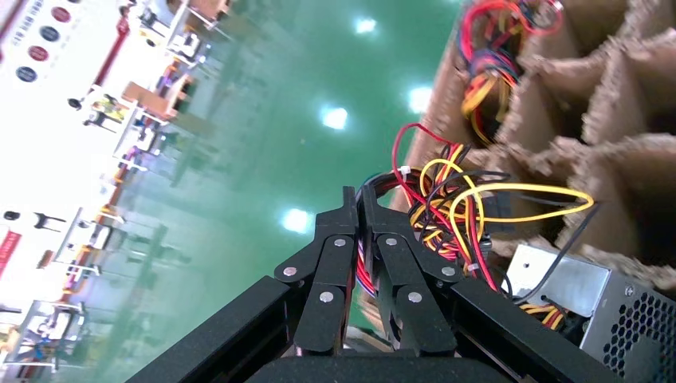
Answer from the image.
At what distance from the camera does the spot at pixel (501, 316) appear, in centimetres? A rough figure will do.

9

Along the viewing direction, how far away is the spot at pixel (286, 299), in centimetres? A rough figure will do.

10

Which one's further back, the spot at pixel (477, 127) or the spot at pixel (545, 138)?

spot at pixel (477, 127)

